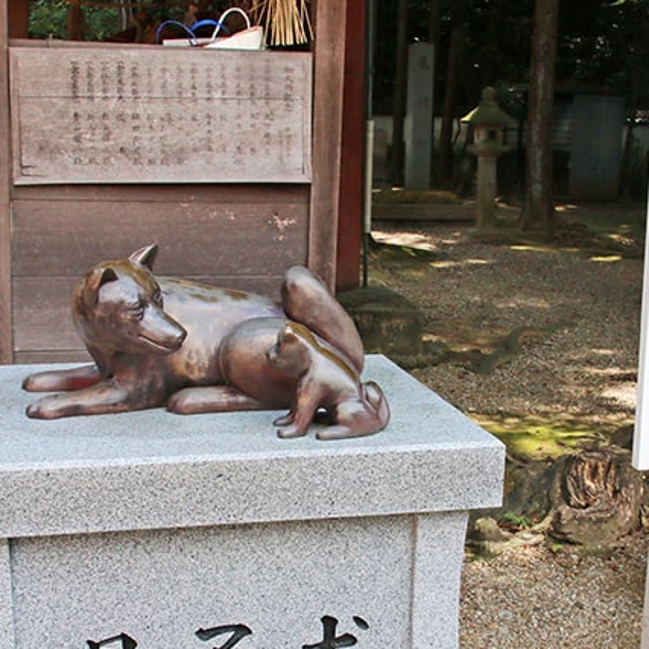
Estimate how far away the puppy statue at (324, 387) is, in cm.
255.1
